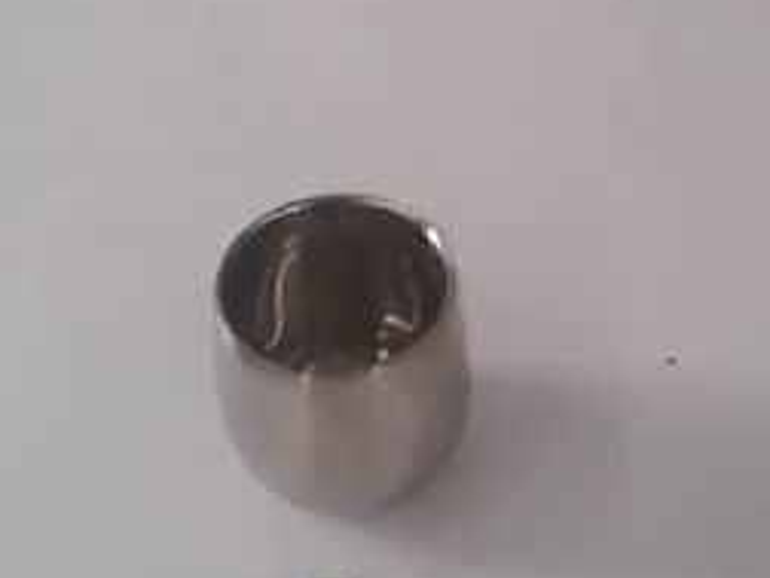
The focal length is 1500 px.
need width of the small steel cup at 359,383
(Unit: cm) 7.1 cm
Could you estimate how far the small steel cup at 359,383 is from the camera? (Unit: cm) 40.3 cm
